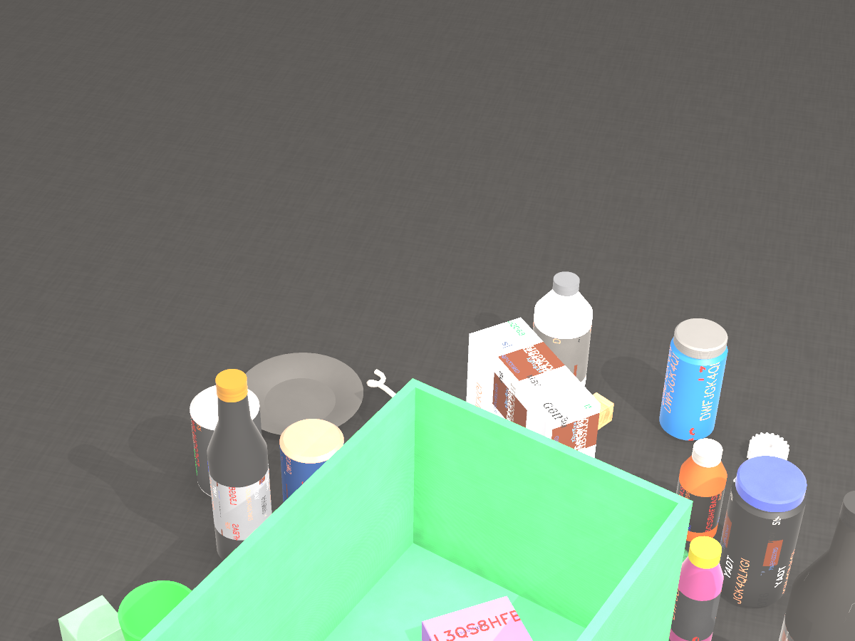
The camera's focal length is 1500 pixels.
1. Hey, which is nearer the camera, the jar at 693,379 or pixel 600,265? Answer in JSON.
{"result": "jar at 693,379"}
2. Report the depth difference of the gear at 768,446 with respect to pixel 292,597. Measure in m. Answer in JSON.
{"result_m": 0.31}
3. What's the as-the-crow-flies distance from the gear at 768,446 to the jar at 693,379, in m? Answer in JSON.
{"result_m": 0.12}
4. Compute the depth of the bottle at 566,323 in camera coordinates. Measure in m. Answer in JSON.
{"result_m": 1.71}
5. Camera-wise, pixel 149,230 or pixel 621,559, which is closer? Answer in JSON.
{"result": "pixel 621,559"}
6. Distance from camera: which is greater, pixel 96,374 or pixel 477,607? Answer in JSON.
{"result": "pixel 96,374"}
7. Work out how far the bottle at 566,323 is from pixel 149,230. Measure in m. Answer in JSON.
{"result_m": 0.64}
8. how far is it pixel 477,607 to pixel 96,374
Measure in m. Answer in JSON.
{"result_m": 0.59}
